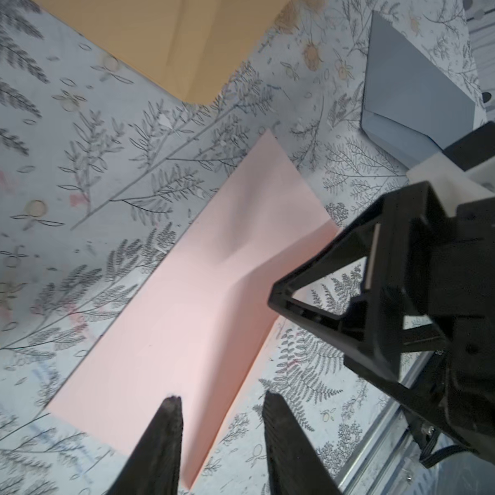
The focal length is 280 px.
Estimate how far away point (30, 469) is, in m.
0.146
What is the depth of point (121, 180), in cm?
16.4
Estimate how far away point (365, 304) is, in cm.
10.1
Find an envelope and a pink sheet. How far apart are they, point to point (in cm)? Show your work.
Envelope: at (418, 110), depth ≈ 30.2 cm
Pink sheet: at (182, 344), depth ≈ 18.3 cm
Gap in the image plane ≈ 31.2 cm
Depth gap = 30.2 - 18.3 = 11.9 cm
Straight-line distance = √(gap in the image plane² + depth gap²) = √(31.2² + 11.9²) = 33.4 cm
